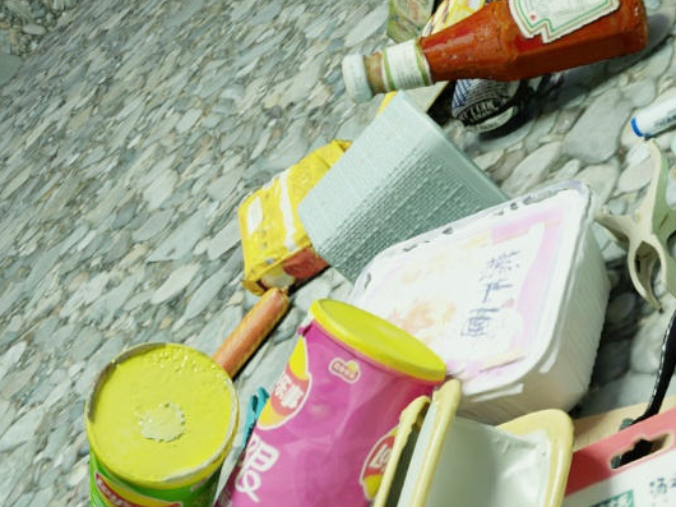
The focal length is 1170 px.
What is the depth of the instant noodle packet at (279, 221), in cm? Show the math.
Edge pixels: (351, 142), (253, 293)
True size: about 14.1 cm
Size in pixels = sqrt((351 - 253)^2 + (293 - 142)^2) = 180 px
Distance = focal length * true size / size in pixels = 1170 * 14.1 / 180 = 91.7 cm
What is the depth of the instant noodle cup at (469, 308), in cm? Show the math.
Edge pixels: (349, 298), (592, 207)
True size: about 14.0 cm
Size in pixels = sqrt((592 - 349)^2 + (298 - 207)^2) = 259 px
Distance = focal length * true size / size in pixels = 1170 * 14.0 / 259 = 63.2 cm
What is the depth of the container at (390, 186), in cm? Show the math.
Edge pixels: (329, 265), (454, 144)
True size: about 11.5 cm
Size in pixels = sqrt((454 - 329)^2 + (265 - 144)^2) = 174 px
Distance = focal length * true size / size in pixels = 1170 * 11.5 / 174 = 77.3 cm
